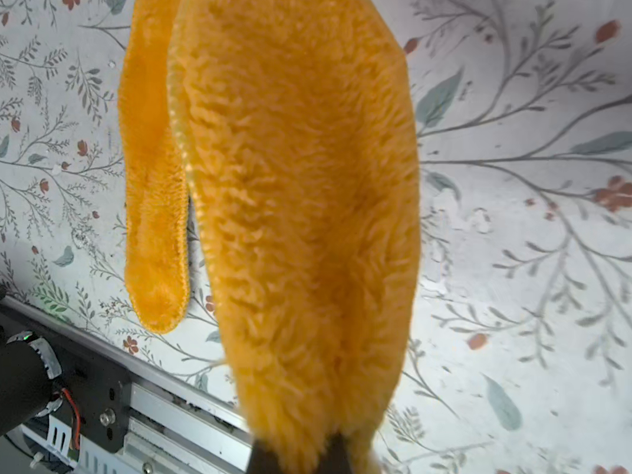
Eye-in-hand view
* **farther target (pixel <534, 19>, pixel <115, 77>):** pixel <115, 77>
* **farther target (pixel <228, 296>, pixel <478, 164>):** pixel <478, 164>
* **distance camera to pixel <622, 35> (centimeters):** 17
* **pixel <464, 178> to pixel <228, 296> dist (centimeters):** 16
